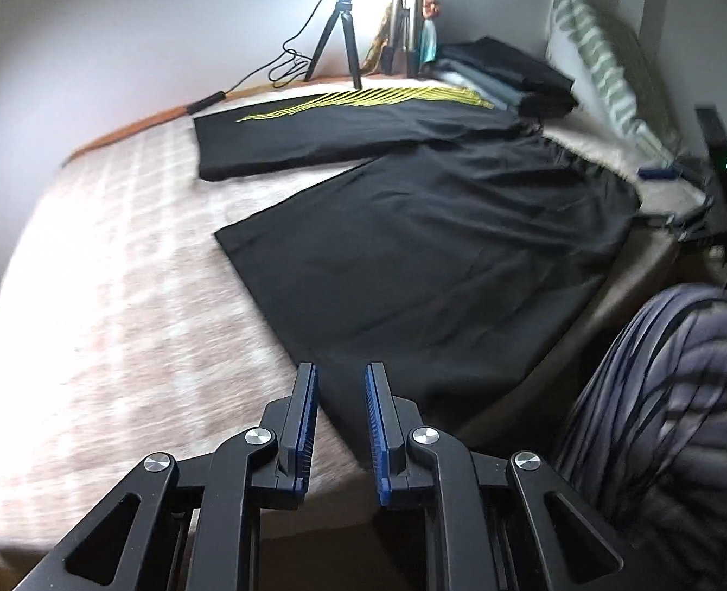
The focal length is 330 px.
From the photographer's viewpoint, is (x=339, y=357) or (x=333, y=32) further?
(x=333, y=32)

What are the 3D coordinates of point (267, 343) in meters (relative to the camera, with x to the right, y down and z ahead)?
(-0.052, 0.026, 0.176)

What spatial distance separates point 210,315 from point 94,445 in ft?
0.352

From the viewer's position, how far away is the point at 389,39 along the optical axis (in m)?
0.521

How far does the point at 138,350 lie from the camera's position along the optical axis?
0.535 feet

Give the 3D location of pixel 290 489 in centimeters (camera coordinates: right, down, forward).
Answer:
(-1.6, 4.4, 6.5)

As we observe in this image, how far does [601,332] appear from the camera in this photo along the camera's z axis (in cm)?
20.1

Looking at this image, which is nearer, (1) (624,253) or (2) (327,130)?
(1) (624,253)

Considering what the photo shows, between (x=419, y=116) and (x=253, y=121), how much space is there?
0.682ft

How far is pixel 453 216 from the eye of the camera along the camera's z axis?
24.5 cm

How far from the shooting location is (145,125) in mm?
405

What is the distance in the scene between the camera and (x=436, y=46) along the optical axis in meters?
0.540

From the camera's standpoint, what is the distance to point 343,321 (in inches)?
7.13

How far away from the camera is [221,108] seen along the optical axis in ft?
1.379

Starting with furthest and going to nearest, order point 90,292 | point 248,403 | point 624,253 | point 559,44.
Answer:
point 559,44 > point 624,253 > point 90,292 > point 248,403

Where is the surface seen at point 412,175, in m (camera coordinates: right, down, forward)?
(0.044, -0.105, 0.279)

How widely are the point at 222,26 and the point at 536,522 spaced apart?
643 millimetres

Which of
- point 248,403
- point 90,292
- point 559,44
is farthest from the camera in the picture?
point 559,44

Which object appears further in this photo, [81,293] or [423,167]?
[423,167]

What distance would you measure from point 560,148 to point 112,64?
694 millimetres

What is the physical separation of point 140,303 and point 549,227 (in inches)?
12.45

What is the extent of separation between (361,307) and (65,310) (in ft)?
0.717

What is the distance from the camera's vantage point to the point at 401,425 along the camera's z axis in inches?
3.37
